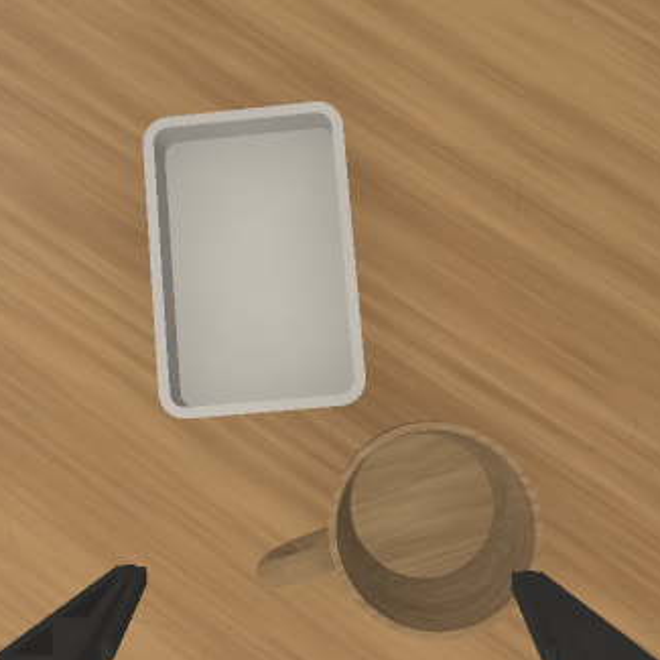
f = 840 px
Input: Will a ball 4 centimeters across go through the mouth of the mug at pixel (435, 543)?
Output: yes
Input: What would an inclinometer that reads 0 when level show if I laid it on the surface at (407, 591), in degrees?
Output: 85
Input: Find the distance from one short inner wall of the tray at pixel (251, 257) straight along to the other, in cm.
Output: 12
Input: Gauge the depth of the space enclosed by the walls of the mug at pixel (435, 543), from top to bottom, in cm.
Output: 7
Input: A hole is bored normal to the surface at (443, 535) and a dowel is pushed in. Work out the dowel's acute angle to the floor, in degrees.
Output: 90
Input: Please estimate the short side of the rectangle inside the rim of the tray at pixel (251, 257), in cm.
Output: 7
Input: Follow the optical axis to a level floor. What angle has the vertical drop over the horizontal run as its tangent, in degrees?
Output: 85
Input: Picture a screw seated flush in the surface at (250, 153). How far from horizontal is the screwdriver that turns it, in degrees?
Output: 90
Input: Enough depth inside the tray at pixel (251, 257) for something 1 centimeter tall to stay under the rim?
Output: yes
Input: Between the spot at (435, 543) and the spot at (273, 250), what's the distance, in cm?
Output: 14
